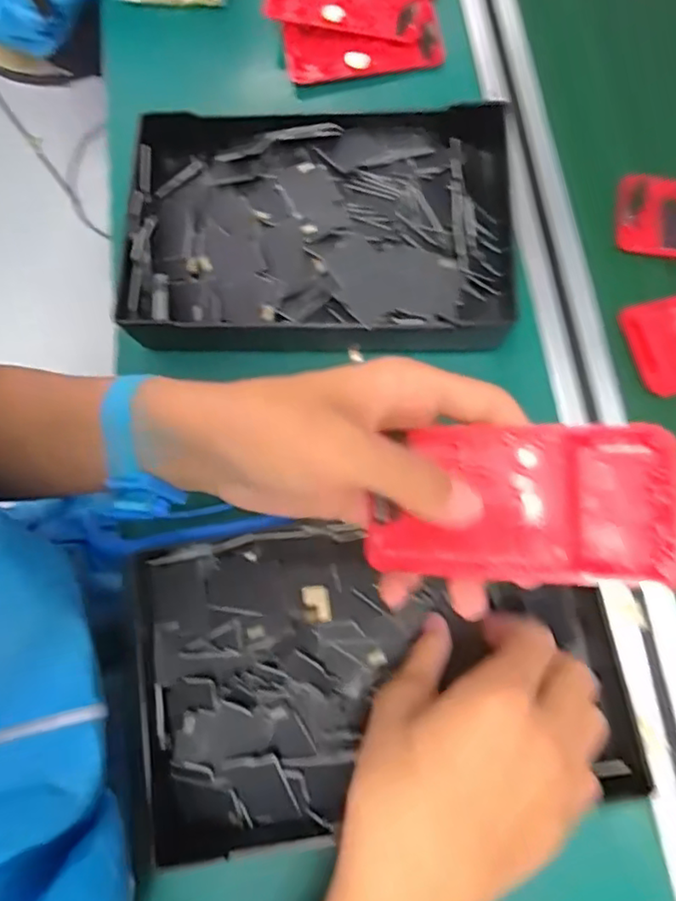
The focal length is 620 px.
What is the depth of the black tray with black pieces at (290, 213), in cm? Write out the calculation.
Opposite edges: (124, 238), (510, 226)
Actual size ~ 26.1 cm
Size in the image = sqrt((510 - 124)**2 + (238 - 226)**2) = 386 px
Depth = focal length * actual size / size in the image = 620 * 26.1 / 386 = 41.9 cm
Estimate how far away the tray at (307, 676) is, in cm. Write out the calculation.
Opposite edges: (139, 712), (613, 640)
Actual size ~ 28.0 cm
Size in the image = sqrt((613 - 139)**2 + (712 - 640)**2) = 479 px
Depth = focal length * actual size / size in the image = 620 * 28.0 / 479 = 36.2 cm
